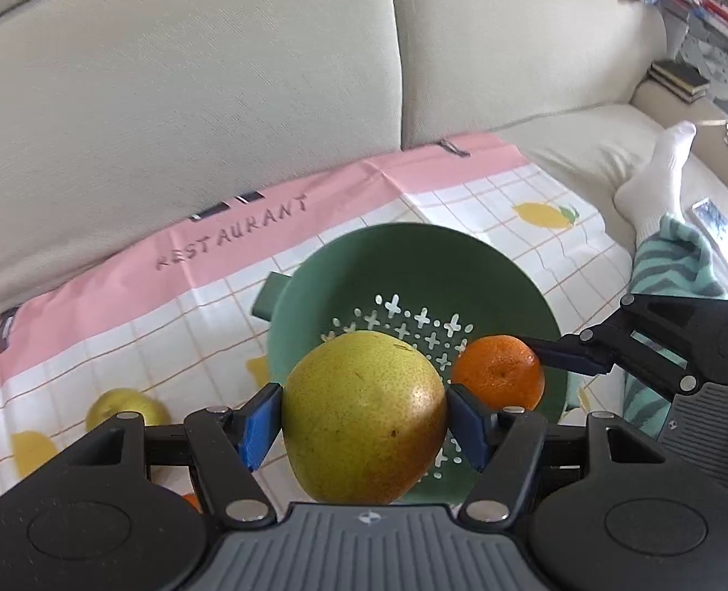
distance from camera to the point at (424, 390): 5.0 inches
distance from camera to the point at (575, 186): 19.4 inches
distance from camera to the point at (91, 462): 2.7 inches
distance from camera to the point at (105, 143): 12.7 inches
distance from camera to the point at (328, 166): 18.8 inches
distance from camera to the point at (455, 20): 17.8 inches
